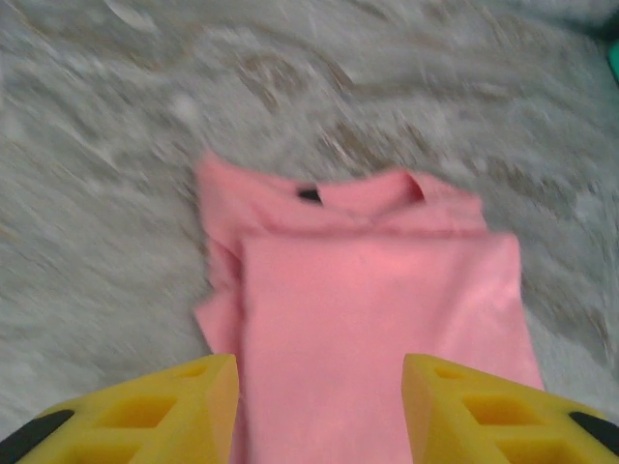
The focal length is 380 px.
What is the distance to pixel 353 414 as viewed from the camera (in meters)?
0.202

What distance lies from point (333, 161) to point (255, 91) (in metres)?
0.072

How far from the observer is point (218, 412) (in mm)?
78

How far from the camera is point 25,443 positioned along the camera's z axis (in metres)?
0.056

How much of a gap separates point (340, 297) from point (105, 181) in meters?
0.144

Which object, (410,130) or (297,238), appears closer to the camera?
(297,238)

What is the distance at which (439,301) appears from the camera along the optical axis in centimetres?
23.9

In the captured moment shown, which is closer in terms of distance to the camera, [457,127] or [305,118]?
[305,118]

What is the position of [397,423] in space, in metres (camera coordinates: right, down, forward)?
(0.046, 0.107, 0.212)

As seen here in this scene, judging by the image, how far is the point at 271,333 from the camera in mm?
196

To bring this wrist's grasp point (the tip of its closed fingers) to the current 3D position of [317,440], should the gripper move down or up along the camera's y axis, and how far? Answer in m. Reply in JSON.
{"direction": "down", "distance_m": 0.070}

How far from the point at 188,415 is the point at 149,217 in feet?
0.546

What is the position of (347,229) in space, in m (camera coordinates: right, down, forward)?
(0.022, -0.002, 0.248)

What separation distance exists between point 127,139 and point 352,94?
0.167m

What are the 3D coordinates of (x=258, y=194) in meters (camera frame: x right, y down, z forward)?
(-0.034, -0.023, 0.233)

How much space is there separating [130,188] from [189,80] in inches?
3.25

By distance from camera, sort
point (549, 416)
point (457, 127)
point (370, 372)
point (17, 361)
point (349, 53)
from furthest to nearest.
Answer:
1. point (457, 127)
2. point (349, 53)
3. point (370, 372)
4. point (17, 361)
5. point (549, 416)

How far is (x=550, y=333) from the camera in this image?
0.313m

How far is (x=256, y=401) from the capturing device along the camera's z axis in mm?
184

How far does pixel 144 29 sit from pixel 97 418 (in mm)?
248

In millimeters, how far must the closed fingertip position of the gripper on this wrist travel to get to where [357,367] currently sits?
126

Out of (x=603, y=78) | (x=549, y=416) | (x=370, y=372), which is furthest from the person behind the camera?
(x=603, y=78)

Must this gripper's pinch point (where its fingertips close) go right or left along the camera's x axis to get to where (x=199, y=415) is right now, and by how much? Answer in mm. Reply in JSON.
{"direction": "left", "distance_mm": 22}

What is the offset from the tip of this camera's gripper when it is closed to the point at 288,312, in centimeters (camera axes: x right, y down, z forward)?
(-1.5, 0.8, 11.0)

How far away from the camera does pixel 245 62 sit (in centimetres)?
26.2

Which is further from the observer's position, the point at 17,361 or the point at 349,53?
the point at 349,53

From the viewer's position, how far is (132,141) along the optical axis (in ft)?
0.709
